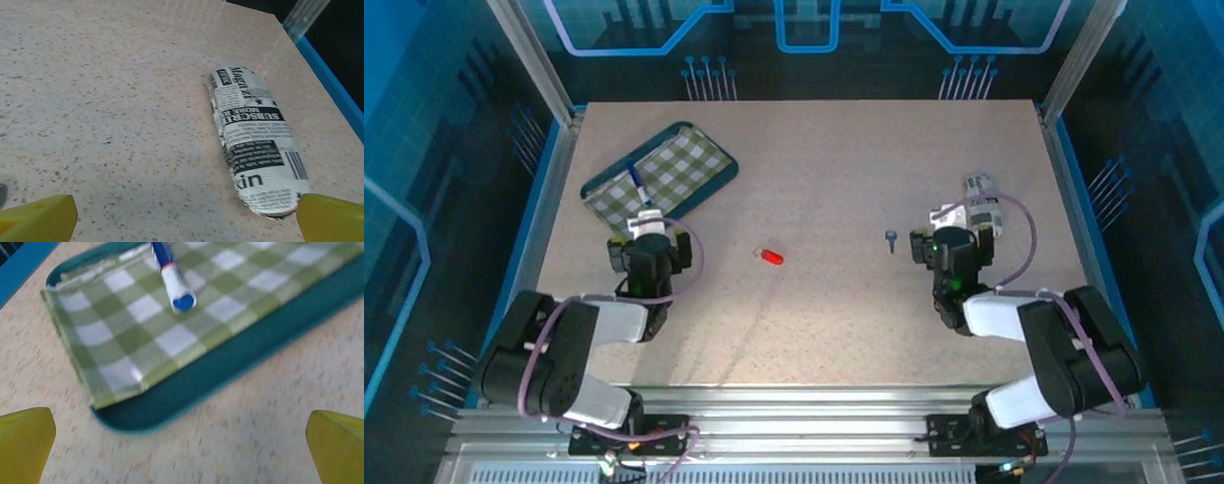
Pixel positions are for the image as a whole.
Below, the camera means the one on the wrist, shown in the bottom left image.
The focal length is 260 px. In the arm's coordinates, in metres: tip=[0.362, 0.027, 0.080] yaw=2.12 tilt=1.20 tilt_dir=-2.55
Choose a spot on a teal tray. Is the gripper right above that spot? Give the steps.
Teal tray: pixel (240, 363)
Spot straight below the gripper: (193, 470)
Error right in the image ≈ 0.037 m
Error up in the image ≈ 0.066 m
Image right, in the arm's axes = (cos(yaw), sin(yaw)) = (cos(2.12), sin(2.12)) = (-0.522, 0.853)
Image up, in the arm's axes = (-sin(yaw), cos(yaw)) = (-0.853, -0.522)
Move = error right * image right + error up * image up = 0.037 * (-0.522, 0.853) + 0.066 * (-0.853, -0.522) = (-0.076, -0.003) m
Target = tip + move = (0.362, 0.027) + (-0.076, -0.003) = (0.286, 0.024) m
Length of the move = sqrt((-0.076)^2 + (-0.003)^2) = 0.076 m
Lined up (within 0.02 m)? 0.076 >= 0.02, so no
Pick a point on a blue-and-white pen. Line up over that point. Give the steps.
Blue-and-white pen: pixel (170, 271)
Spot straight below the gripper: (193, 470)
Error right in the image ≈ -0.012 m
Error up in the image ≈ 0.149 m
Image right, in the arm's axes = (cos(yaw), sin(yaw)) = (cos(2.12), sin(2.12)) = (-0.522, 0.853)
Image up, in the arm's axes = (-sin(yaw), cos(yaw)) = (-0.853, -0.522)
Move = error right * image right + error up * image up = -0.012 * (-0.522, 0.853) + 0.149 * (-0.853, -0.522) = (-0.121, -0.088) m
Target = tip + move = (0.362, 0.027) + (-0.121, -0.088) = (0.241, -0.061) m
Length of the move = sqrt((-0.121)^2 + (-0.088)^2) = 0.150 m
Lined up already (within 0.02 m)? 0.150 >= 0.02, so no
